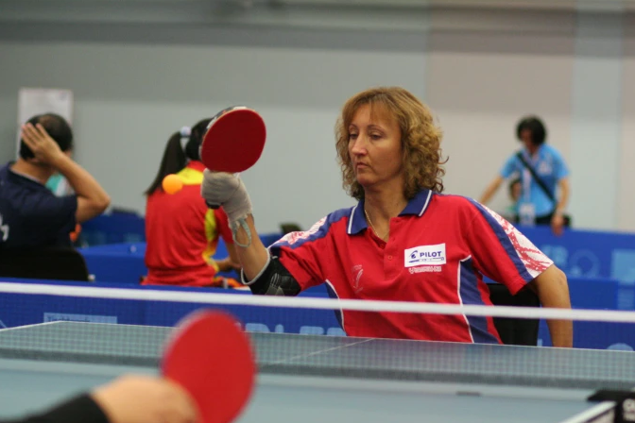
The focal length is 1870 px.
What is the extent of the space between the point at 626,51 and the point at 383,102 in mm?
14178

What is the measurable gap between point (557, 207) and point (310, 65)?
172 inches

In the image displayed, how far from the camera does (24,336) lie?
4477 millimetres

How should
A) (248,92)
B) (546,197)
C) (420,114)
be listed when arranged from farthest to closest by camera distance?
(248,92) > (546,197) > (420,114)

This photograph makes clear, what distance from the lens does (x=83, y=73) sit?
809 inches

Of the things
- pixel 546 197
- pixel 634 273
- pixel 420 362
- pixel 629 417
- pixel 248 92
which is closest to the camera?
pixel 629 417

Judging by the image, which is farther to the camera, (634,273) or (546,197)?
(546,197)

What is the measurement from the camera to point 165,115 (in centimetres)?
2031

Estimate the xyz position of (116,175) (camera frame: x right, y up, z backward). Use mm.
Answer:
(-2210, 400, -20586)

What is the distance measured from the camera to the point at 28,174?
8.06 meters

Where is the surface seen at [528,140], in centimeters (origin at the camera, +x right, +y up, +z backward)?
(178, 60, -1571)

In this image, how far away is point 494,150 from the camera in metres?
19.3

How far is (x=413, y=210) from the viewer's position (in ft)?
16.2

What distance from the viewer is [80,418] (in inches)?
80.0

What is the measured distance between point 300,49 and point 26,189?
11.9 m

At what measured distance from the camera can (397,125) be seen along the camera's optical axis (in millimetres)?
4995

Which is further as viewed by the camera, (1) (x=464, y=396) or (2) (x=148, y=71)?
(2) (x=148, y=71)

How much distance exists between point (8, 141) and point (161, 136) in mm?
1799

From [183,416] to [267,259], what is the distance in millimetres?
2822

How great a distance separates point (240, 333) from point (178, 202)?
6.10 meters

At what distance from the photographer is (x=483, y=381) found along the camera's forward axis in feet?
11.9

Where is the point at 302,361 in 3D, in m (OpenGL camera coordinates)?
(-0.03, -0.32, -3.95)

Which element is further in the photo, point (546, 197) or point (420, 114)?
point (546, 197)
